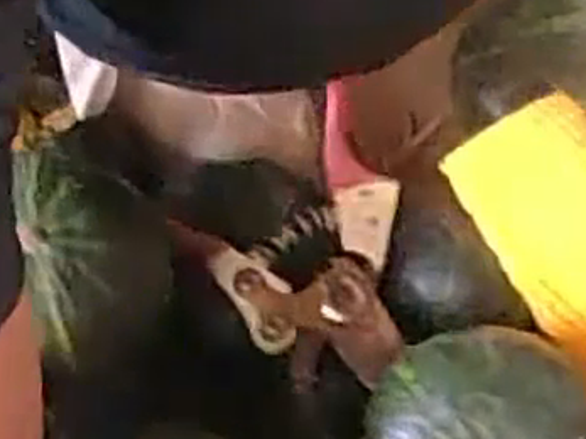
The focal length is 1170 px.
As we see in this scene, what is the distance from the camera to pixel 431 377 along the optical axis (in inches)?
17.11

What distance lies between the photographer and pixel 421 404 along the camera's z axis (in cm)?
43.2

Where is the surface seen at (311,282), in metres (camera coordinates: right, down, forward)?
(0.008, 0.027, 0.503)

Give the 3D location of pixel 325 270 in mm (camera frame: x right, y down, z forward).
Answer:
(14, 22, 505)

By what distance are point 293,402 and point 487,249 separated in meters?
0.103

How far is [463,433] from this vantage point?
423 mm

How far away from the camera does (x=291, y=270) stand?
505 mm

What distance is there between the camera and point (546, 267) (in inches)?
19.22

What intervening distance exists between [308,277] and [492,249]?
78mm

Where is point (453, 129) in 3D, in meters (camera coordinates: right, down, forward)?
(0.082, -0.046, 0.599)

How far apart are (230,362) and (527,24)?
21.8 cm

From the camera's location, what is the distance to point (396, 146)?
0.613 m

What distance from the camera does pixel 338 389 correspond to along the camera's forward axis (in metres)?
0.489

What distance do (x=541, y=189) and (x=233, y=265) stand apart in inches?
5.22

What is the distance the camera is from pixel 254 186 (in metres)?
0.565

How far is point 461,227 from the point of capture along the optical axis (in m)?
0.503
